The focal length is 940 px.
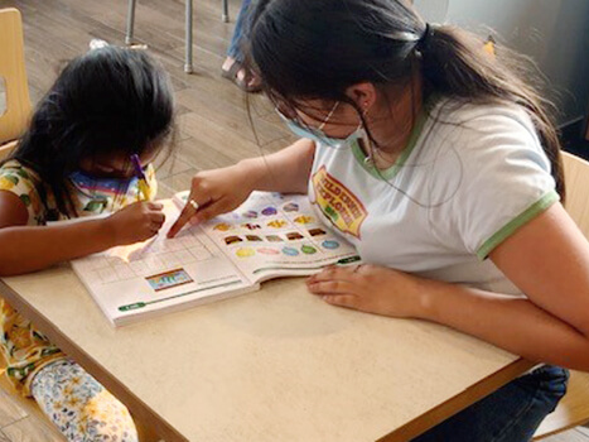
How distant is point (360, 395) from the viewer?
0.98 metres

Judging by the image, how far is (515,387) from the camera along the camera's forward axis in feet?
4.11

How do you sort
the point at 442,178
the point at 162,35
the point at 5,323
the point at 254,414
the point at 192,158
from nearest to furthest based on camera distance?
the point at 254,414, the point at 442,178, the point at 5,323, the point at 192,158, the point at 162,35

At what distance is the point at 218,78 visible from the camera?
361 centimetres

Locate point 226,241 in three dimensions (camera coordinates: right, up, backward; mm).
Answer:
(-92, -28, -1270)

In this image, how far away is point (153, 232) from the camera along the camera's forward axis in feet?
4.10

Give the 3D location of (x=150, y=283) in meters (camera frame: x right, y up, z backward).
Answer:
(-0.18, -0.08, -1.15)

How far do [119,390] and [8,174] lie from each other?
0.46 m

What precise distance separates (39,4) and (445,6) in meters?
2.31

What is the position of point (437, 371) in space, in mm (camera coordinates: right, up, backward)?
(155, -164, -1028)

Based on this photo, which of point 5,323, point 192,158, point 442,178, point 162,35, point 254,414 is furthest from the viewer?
point 162,35

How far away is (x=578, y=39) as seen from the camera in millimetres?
3099

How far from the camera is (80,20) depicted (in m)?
4.13

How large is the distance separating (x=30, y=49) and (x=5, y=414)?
2150mm

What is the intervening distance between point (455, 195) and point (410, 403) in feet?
0.86

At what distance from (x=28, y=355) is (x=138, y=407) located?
0.44 m

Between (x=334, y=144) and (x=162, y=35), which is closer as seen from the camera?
(x=334, y=144)

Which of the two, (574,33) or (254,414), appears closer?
(254,414)

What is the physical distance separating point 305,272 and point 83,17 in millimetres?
3273

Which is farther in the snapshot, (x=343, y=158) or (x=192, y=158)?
(x=192, y=158)

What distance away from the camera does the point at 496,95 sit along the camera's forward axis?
3.78 ft

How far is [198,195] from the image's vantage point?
133 centimetres

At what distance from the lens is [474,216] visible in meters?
1.07
